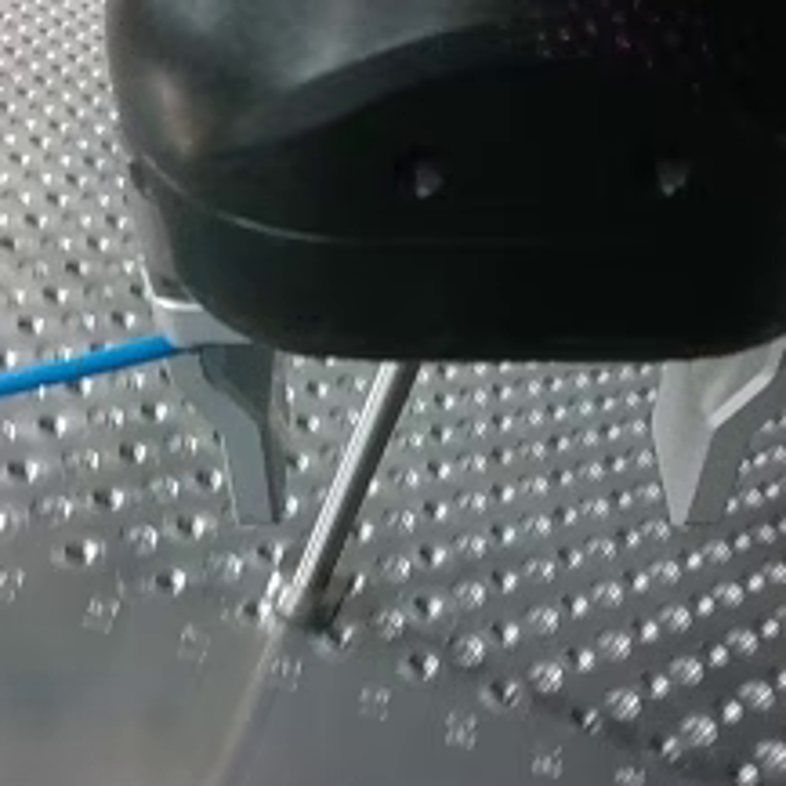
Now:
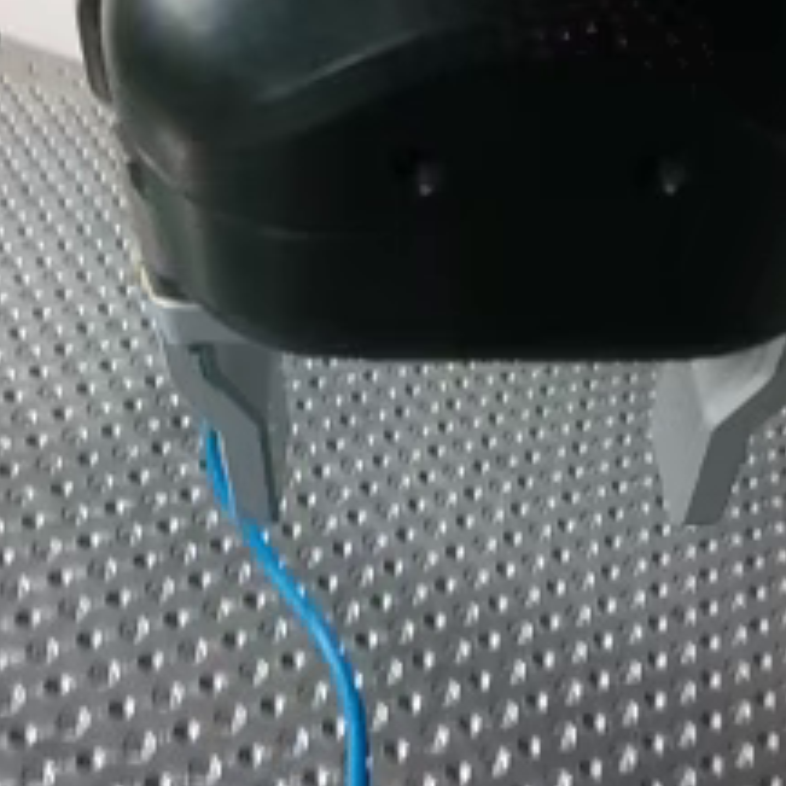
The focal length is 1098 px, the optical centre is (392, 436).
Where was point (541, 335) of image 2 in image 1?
on the gripper
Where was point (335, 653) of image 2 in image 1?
hidden
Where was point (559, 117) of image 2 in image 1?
on the gripper
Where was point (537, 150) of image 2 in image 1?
on the gripper
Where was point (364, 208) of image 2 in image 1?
on the gripper
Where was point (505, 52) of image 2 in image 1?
on the gripper
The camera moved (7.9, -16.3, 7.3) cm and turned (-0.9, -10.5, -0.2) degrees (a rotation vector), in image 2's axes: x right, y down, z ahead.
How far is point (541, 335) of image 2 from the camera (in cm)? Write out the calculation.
Same point in image 1: it moves with the camera, so can't triangulate
Estimated depth ~ 9.2 cm
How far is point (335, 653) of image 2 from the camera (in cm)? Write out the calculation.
Same point in image 1: hidden, so can't triangulate
Estimated depth ~ 35.8 cm
